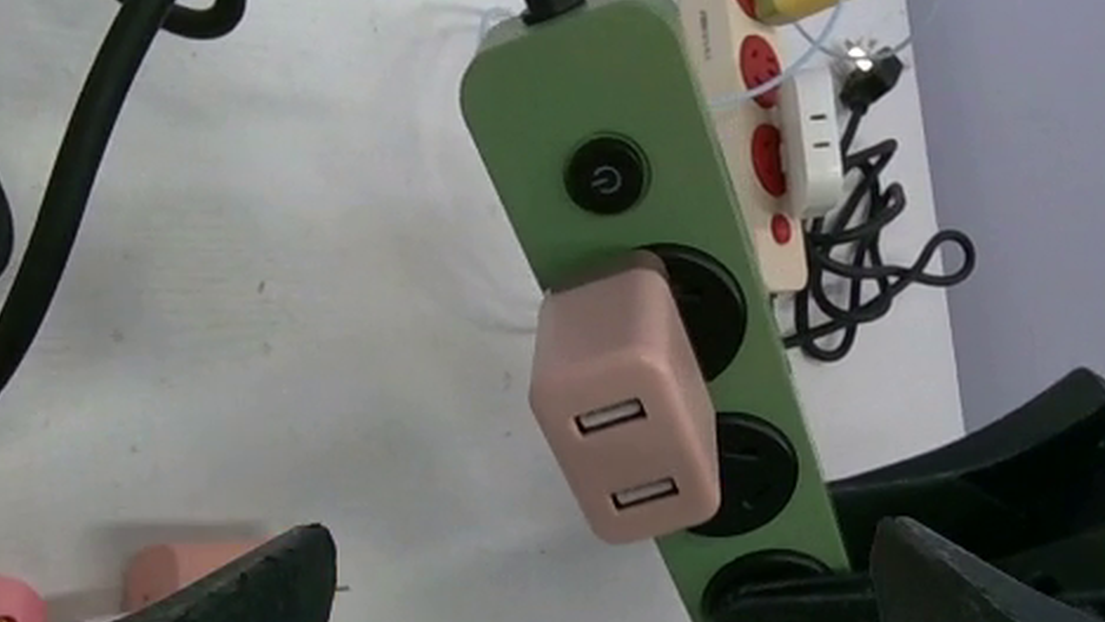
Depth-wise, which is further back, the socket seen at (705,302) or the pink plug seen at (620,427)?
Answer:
socket
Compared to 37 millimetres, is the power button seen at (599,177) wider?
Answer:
no
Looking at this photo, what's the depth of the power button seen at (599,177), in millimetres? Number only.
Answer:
183
